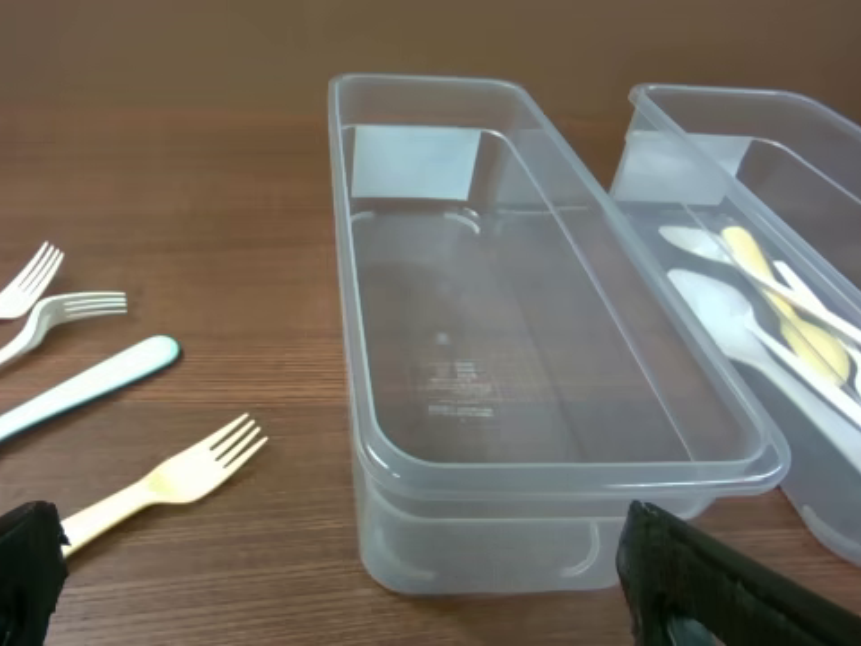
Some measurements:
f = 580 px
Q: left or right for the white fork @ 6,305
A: Confirmed: left.
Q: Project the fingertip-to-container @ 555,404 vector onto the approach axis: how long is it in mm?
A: 191 mm forward.
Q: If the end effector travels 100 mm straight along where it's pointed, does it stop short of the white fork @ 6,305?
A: Yes
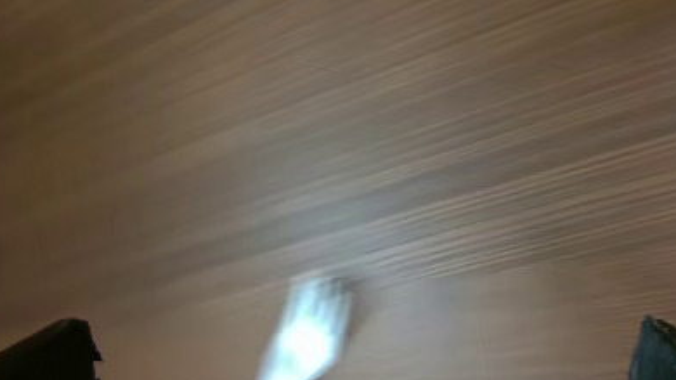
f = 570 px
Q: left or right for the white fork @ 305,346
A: Confirmed: left.
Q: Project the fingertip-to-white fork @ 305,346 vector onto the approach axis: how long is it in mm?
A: 127 mm forward.
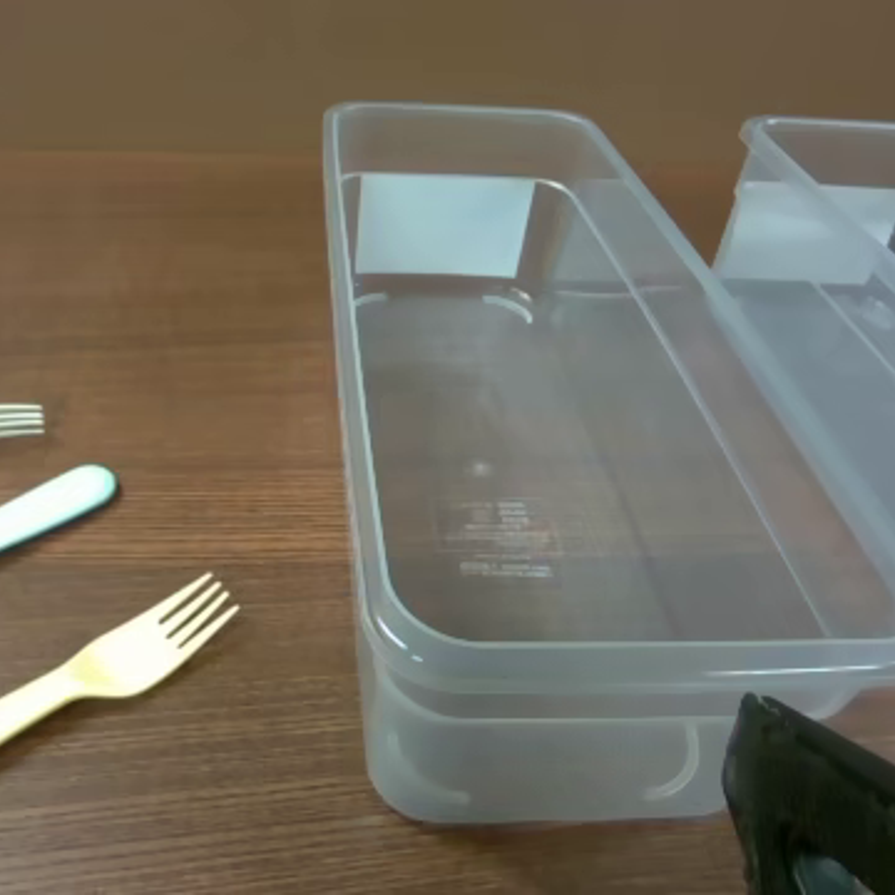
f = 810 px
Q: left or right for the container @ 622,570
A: Confirmed: right.
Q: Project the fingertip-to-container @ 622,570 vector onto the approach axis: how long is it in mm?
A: 186 mm forward.
